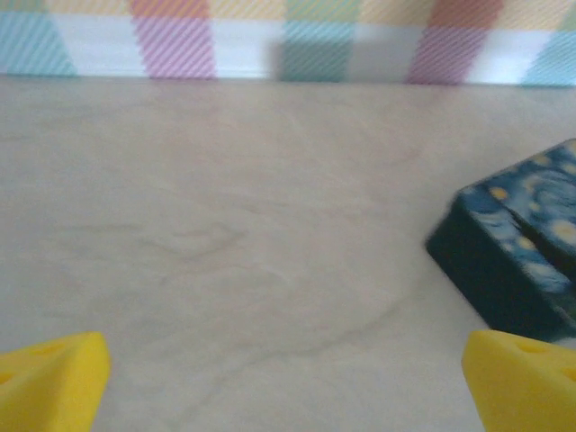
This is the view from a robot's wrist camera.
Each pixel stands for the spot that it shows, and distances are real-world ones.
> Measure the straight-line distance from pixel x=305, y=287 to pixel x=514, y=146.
334 mm
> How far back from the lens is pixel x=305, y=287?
311 mm
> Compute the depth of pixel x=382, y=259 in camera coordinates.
332 mm
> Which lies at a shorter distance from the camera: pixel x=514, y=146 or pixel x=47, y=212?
pixel x=47, y=212
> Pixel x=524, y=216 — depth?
275 mm
